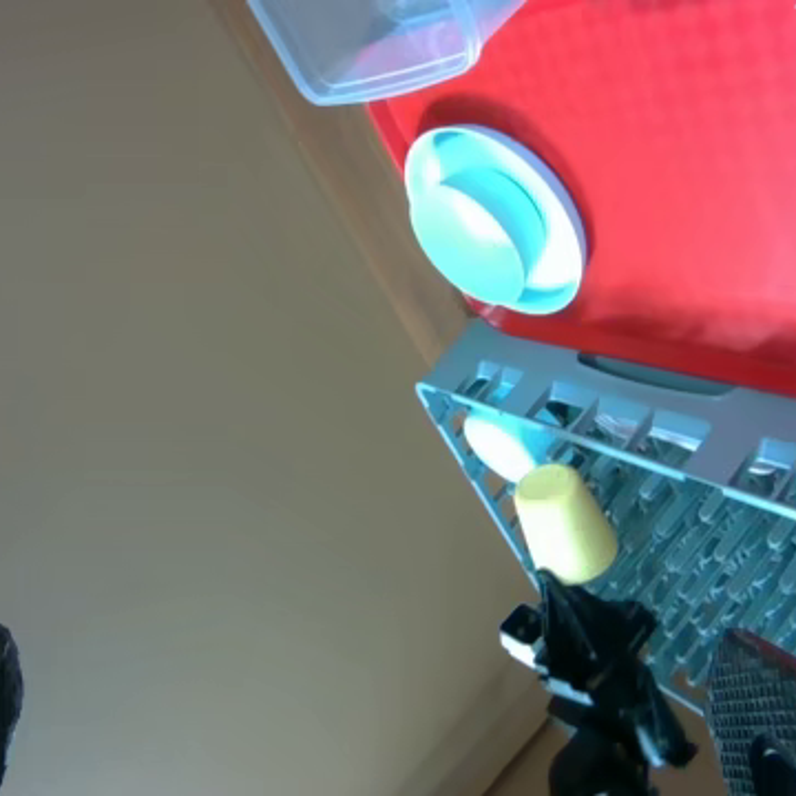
To be aimed dead at the red tray at column 719, row 113, I should move in my camera view up.
The lateral offset of the red tray at column 719, row 113 from the gripper fingertips is 7.8 inches to the right.
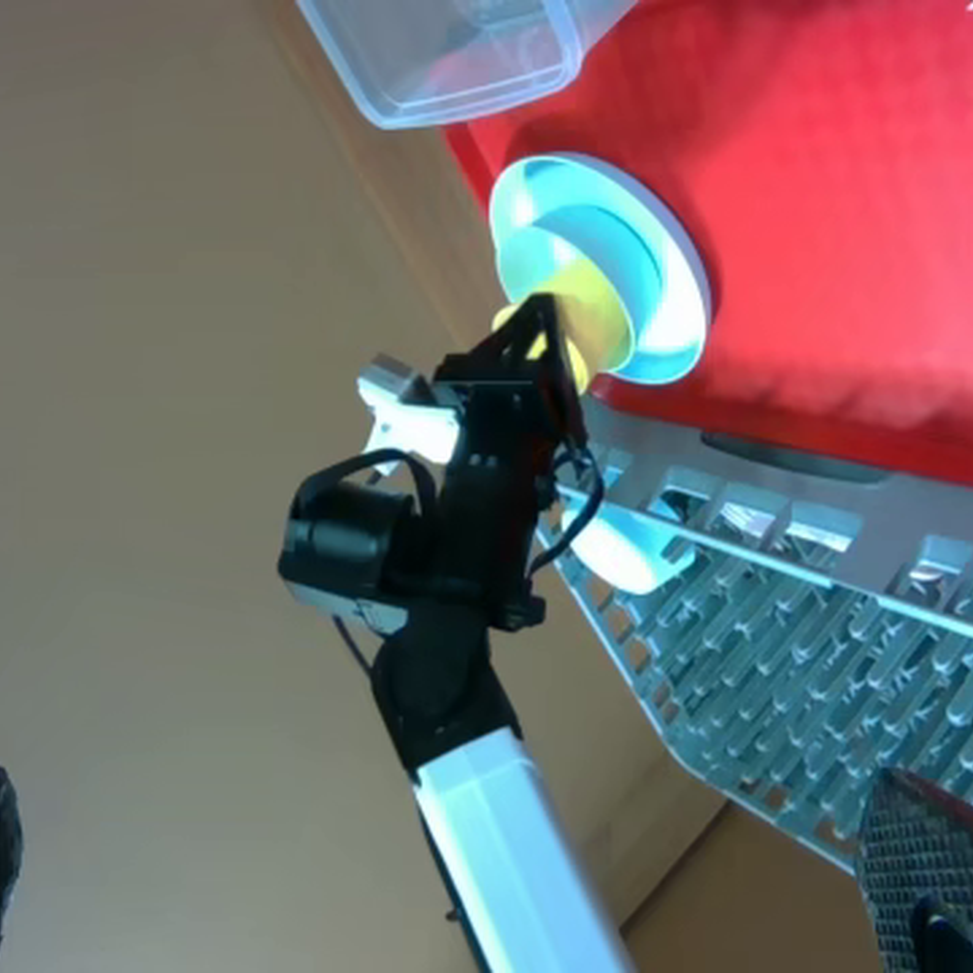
To be aimed dead at the red tray at column 874, row 144, I should move in my camera view up.
The lateral offset of the red tray at column 874, row 144 from the gripper fingertips is 7.8 inches to the right.
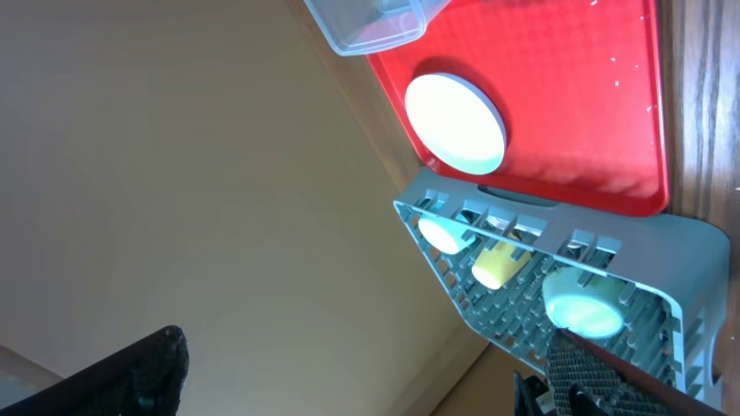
To be aimed dead at the red tray at column 556, row 56, I should move in my camera view up.
The lateral offset of the red tray at column 556, row 56 from the gripper fingertips is 7.8 inches to the right.
